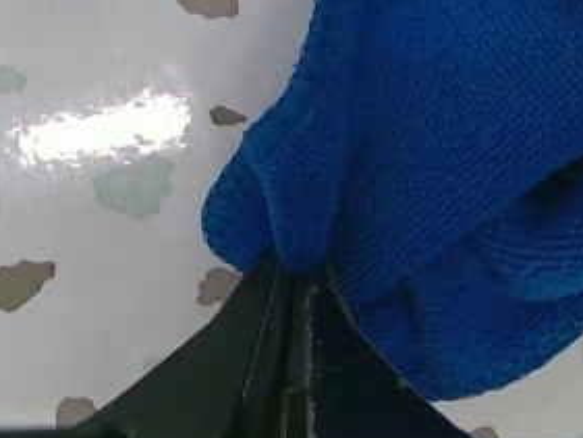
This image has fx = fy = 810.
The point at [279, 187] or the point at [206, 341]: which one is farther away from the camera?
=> My answer is the point at [279, 187].
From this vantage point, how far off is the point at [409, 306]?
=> I'd say 5.7 inches.
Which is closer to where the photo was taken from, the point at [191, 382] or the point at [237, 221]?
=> The point at [191, 382] is in front.
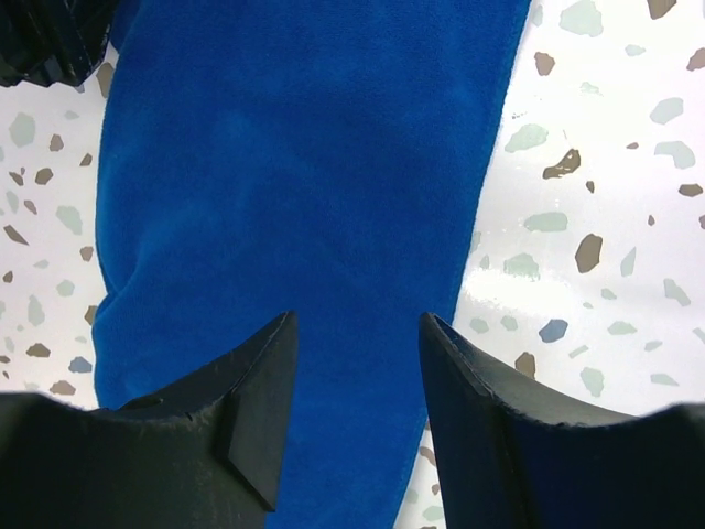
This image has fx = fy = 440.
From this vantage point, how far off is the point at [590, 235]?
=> I'd say 8.6 inches.
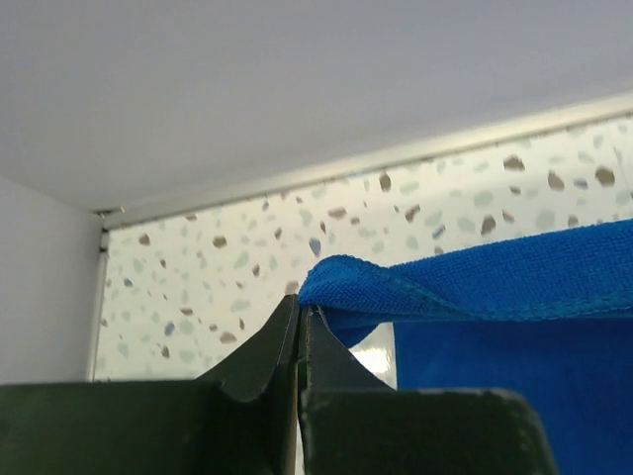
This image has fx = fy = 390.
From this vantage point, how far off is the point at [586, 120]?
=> I'd say 14.6 inches.
